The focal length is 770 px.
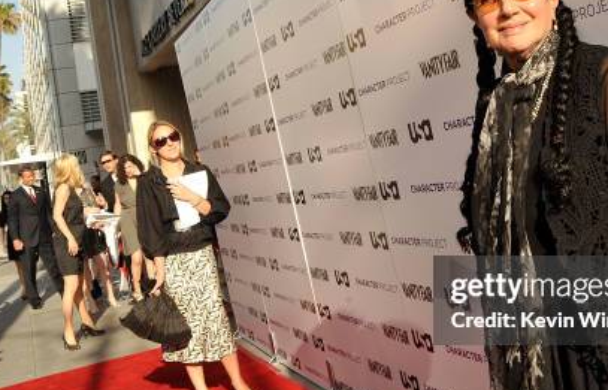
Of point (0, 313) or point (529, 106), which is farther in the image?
point (0, 313)

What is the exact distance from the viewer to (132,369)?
24.9ft

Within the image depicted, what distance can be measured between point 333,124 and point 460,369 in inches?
68.4

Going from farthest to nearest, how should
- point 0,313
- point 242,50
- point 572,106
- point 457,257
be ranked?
point 0,313 → point 242,50 → point 457,257 → point 572,106

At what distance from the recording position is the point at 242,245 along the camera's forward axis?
24.8 ft

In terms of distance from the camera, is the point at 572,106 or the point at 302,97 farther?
the point at 302,97

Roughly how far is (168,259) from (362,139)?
1825 millimetres

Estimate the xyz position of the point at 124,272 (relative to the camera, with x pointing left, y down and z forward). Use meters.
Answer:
(2.88, 1.25, 12.59)

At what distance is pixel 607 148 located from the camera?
1792 mm

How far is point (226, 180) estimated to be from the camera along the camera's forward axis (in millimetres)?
7684

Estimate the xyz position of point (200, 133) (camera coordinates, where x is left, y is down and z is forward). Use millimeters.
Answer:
(1111, -662, 8435)

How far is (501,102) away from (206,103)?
6.06 meters

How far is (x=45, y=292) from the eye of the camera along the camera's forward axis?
14951 mm

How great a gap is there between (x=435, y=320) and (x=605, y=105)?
2387 mm

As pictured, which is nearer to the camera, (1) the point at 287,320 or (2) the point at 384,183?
(2) the point at 384,183

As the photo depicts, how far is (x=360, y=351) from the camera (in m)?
5.01

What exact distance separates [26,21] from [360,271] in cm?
5969

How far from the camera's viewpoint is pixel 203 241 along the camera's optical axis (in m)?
5.53

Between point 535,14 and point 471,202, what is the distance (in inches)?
22.7

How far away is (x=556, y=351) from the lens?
75.4 inches

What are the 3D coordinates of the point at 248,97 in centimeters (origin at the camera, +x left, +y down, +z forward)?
(45, -80, 637)

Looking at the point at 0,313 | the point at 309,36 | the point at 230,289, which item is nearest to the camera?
the point at 309,36

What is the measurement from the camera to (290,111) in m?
5.49
